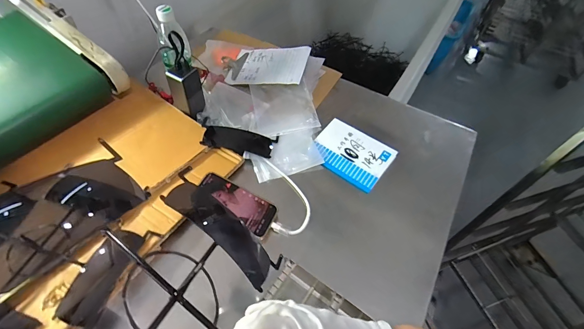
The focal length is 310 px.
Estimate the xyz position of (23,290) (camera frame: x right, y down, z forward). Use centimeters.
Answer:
(-41.3, 19.3, 47.6)

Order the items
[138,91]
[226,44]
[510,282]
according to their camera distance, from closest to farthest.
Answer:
[138,91], [226,44], [510,282]

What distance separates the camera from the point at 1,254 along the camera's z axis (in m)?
0.489

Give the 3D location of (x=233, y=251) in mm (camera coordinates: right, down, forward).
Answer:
(-82, 123, 436)

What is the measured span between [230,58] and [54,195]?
0.519m

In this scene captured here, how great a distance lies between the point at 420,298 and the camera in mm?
541

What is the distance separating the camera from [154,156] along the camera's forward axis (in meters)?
0.641

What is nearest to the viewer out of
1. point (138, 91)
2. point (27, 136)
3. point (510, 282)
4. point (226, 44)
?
point (27, 136)

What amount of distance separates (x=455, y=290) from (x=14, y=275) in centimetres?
137.9

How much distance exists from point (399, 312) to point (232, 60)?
723 millimetres

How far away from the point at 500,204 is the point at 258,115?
0.696 metres

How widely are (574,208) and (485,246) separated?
272 millimetres

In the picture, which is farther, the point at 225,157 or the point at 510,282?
the point at 510,282

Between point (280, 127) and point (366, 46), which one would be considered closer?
point (280, 127)

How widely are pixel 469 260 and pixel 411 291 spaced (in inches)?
24.20

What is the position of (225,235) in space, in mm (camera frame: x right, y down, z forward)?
(-95, 102, 443)

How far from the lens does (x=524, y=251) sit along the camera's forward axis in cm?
143.1

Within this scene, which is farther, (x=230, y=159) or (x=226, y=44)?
(x=226, y=44)

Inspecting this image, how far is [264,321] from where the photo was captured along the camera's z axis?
0.909ft

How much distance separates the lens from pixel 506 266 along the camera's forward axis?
1034 millimetres

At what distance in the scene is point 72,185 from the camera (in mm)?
604

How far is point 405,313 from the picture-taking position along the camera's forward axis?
21.24 inches

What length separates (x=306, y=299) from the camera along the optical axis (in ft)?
1.685
